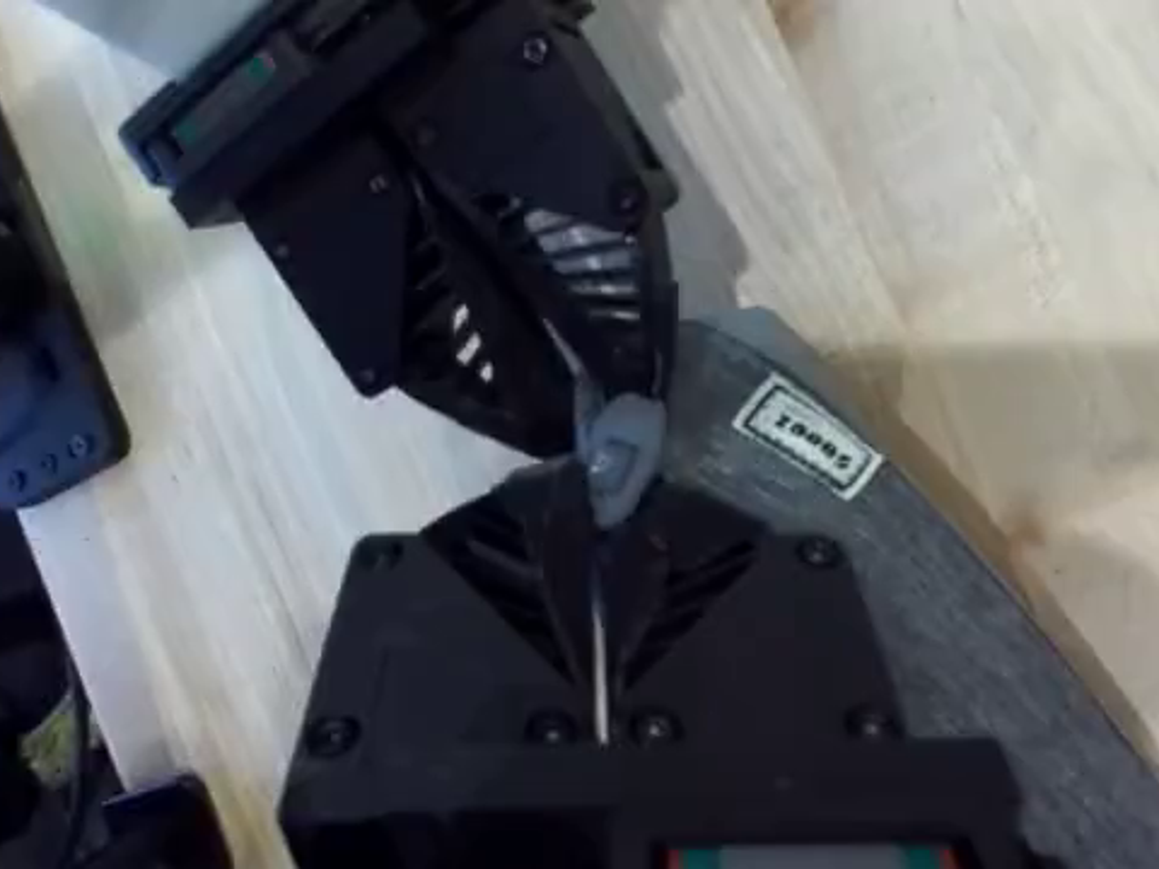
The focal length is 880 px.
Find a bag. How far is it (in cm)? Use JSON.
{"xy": [945, 580], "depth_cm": 21.7}
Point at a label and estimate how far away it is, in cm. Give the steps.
Position in the image: (810, 435)
Endpoints: (750, 396), (873, 478)
Apparent span = √((873 - 750)² + (478 - 396)²) = 148 px
Physical span ≈ 3.8 cm
Depth = focal length × physical span / apparent span = 880 × 3.8 / 148 = 22.6 cm
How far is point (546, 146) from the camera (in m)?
0.186
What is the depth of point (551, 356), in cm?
22.0
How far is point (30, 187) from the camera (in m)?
0.360
